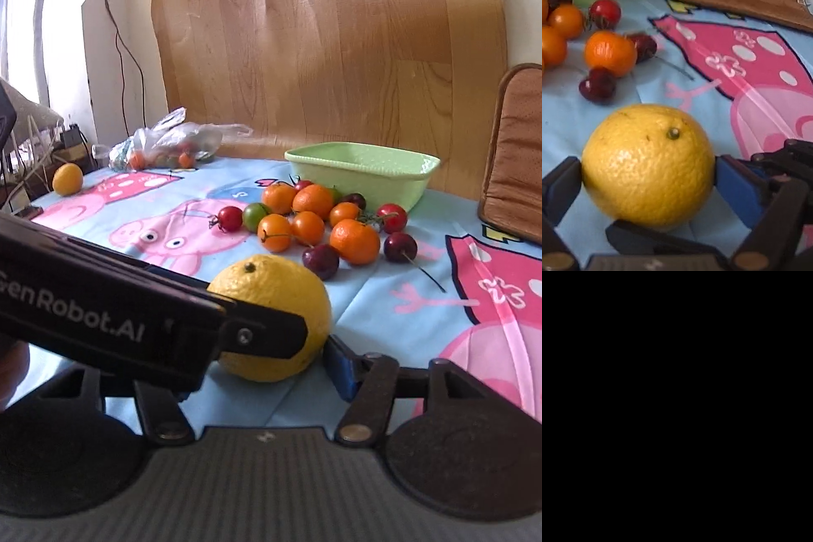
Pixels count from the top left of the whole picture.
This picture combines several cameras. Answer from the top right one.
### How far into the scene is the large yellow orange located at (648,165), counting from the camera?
131 millimetres

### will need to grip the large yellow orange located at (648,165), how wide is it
60 millimetres

